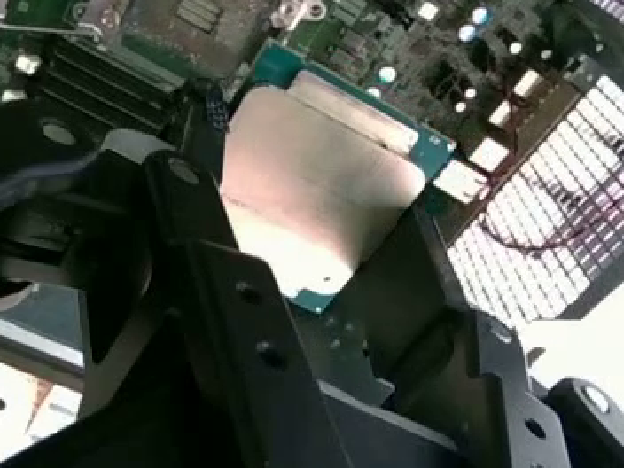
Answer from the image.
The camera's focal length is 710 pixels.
does point (126, 364) exceed 6 centimeters in distance from the camera
Options: Yes | No
Yes
Which is at less depth: point (153, 146) or point (385, 295)?
Options: point (153, 146) | point (385, 295)
point (153, 146)
Between point (557, 66) and point (341, 238), which is further from where the shot was taken?
Options: point (557, 66) | point (341, 238)
point (557, 66)
What's the z-distance of point (279, 149) from the camera?
Options: 14.6 centimeters | 61.3 centimeters | 30.0 centimeters | 125.4 centimeters
14.6 centimeters
Could you estimate how far point (25, 61) is from the camera?
Options: 6.9 centimeters | 31.2 centimeters | 14.6 centimeters
31.2 centimeters
How long would a straight line from point (153, 146) to point (385, 295) be?
Options: 9.7 centimeters | 5.9 centimeters | 3.7 centimeters | 15.8 centimeters
5.9 centimeters
